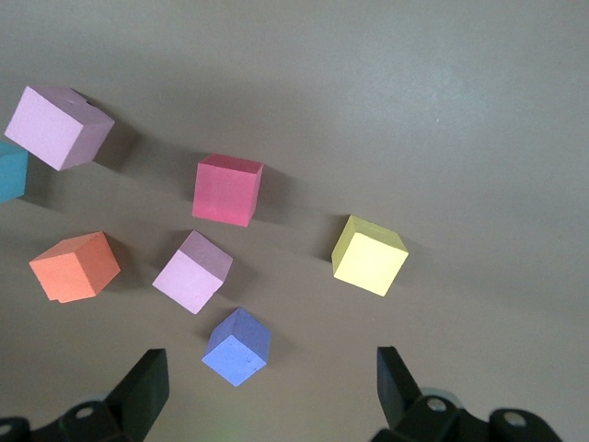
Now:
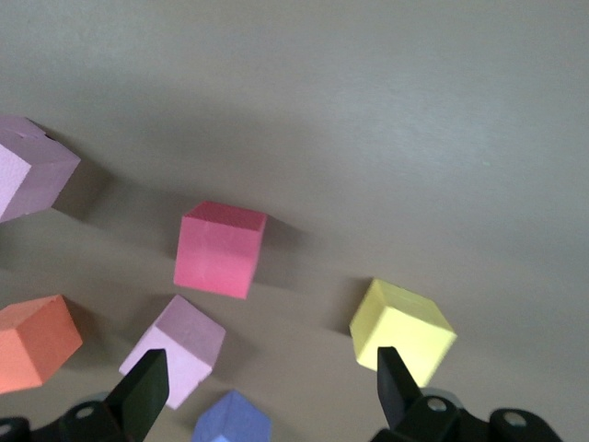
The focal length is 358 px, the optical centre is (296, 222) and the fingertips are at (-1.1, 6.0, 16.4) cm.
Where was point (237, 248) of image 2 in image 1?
[240, 188]
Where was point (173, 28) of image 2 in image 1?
[185, 12]
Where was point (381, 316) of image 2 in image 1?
[352, 239]
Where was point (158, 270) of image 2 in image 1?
[179, 210]
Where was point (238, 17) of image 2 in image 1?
[237, 3]
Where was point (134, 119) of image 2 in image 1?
[156, 88]
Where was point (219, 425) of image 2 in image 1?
[229, 330]
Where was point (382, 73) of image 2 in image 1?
[353, 47]
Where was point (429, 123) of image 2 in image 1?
[391, 88]
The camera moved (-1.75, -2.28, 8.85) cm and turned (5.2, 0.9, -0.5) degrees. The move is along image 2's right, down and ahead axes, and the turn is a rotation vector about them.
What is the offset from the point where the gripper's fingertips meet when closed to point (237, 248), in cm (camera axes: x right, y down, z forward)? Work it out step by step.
Match in image 1: (240, 188)
Lens distortion: small
Without the rotation = (240, 188) rotated by (-5.2, -0.9, 0.5) degrees = (235, 220)
Disparity in y = 220 - 248 = -28 px
Pixels from centre = 220 - 222 = -2 px
Depth = (focal length * move down - pixels from centre * move ahead) / disparity = (358 * (-2.28) - (-2) * 8.85) / (-28) = (-816.24 - (-17.7)) / (-28) = -798.54 / (-28) = 28.5 cm
Right of the camera = (x - centre x) * depth / focal length = (237 - 296) * 28.5 / 358 = -4.7 cm
Down from the camera = (y - centre y) * depth / focal length = (248 - 222) * 28.5 / 358 = 2.1 cm
From the fingertips = (right, down, depth) - fingertips = (-4.7, 2.1, 28.5) - (-1.1, 6.0, 16.4) = (-3.6, -3.9, 12.1) cm
Would closing now pinch that exact spot? no
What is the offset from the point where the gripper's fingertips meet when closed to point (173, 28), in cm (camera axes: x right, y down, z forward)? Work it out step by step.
Match in image 1: (185, 12)
Lens distortion: small
Without the rotation = (185, 12) rotated by (-5.2, -0.9, 0.5) degrees = (186, 52)
Disparity in y = 52 - 28 = 24 px
Pixels from centre = 52 - 222 = -170 px
Depth = (focal length * move down - pixels from centre * move ahead) / disparity = (358 * (-2.28) - (-170) * 8.85) / 24 = (-816.24 - (-1504.5)) / 24 = 688.26 / 24 = 28.7 cm
Right of the camera ~ -10.0 cm
Down from the camera ~ -15.8 cm
From the fingertips = (right, down, depth) - fingertips = (-10.0, -15.8, 28.7) - (-1.1, 6.0, 16.4) = (-8.9, -21.8, 12.3) cm
Would closing now pinch that exact spot? no
